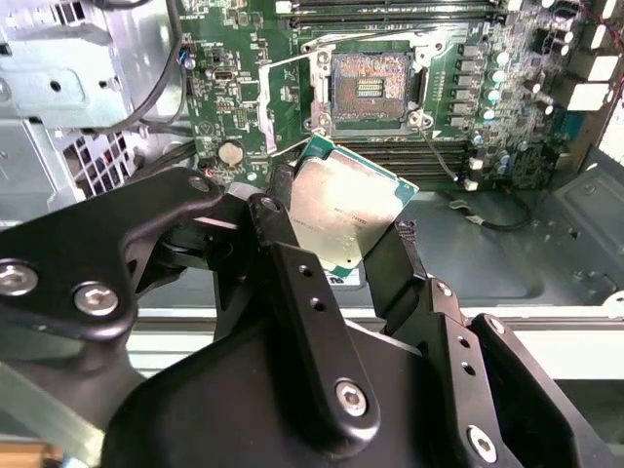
[request] Which one is more in the foreground, the black linkage bars located at 303,293 or the cpu located at 343,209?
A: the cpu
B: the black linkage bars
[reply] B
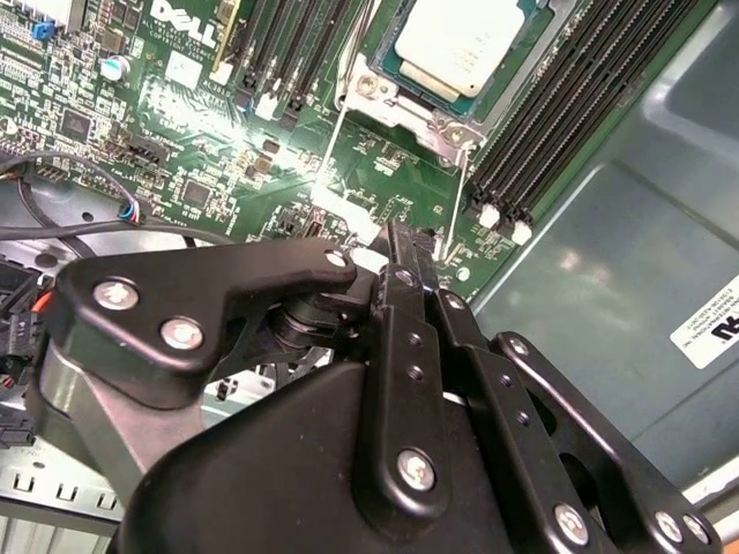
[request] Which one is more in the foreground, the spot at 680,328 or the cpu cover located at 375,91?
A: the cpu cover located at 375,91
B: the spot at 680,328
[reply] B
